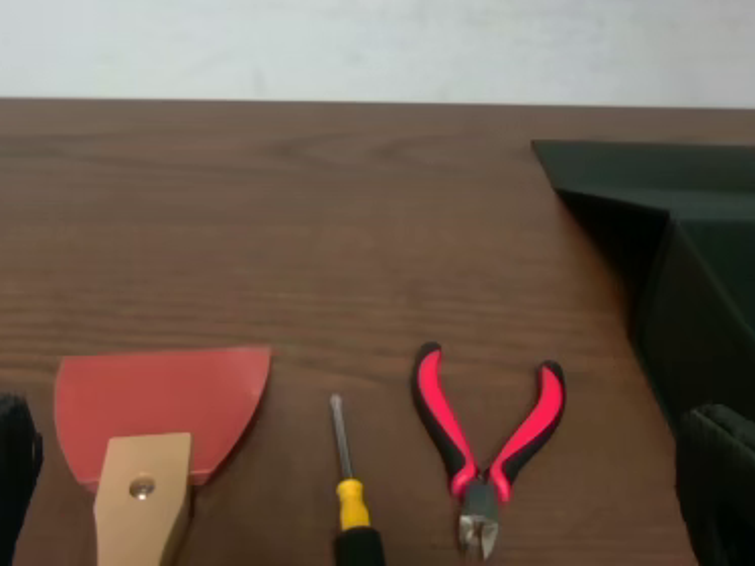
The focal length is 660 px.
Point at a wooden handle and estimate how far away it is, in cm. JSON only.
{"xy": [142, 494], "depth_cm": 25.6}
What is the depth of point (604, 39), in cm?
63.8
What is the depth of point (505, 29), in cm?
63.3
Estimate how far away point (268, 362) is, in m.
0.320
